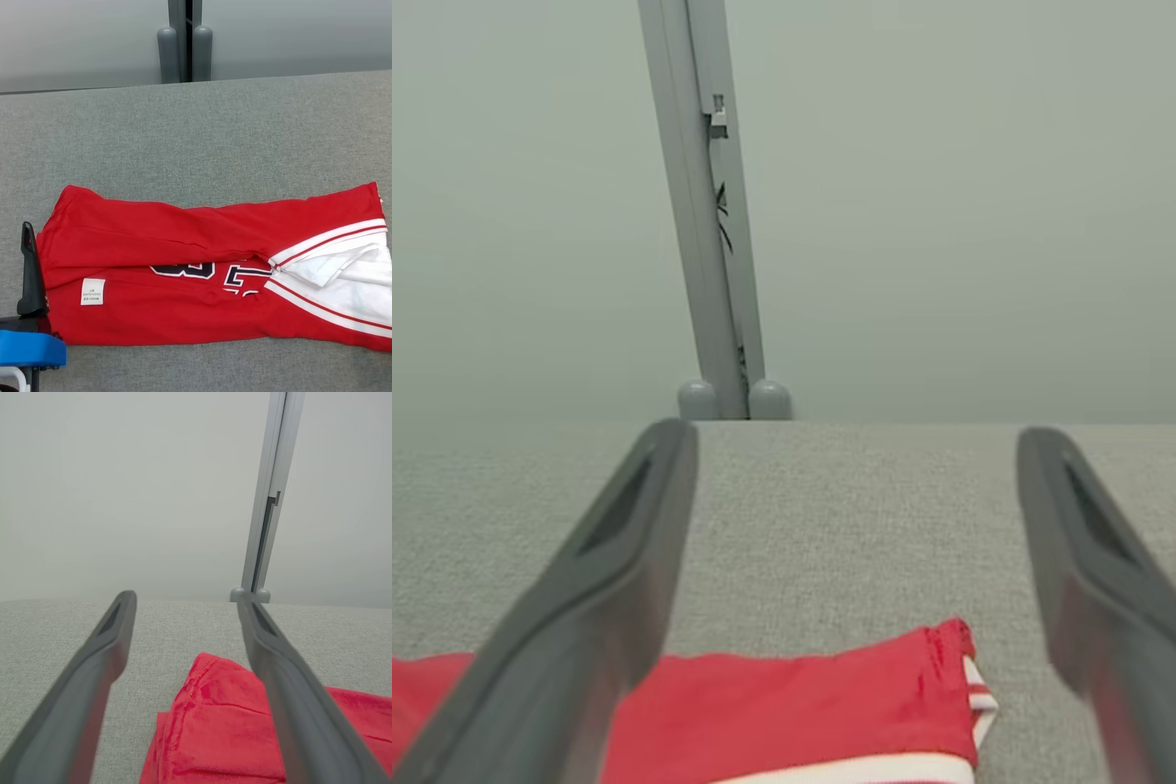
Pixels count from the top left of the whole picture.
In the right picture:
* **the garment near column 805, row 779 depth value:** 23 cm
* **farthest of the surface at column 858, row 188 and the surface at column 790, row 595:** the surface at column 858, row 188
* **the surface at column 1121, row 584 z-depth:** 8 cm
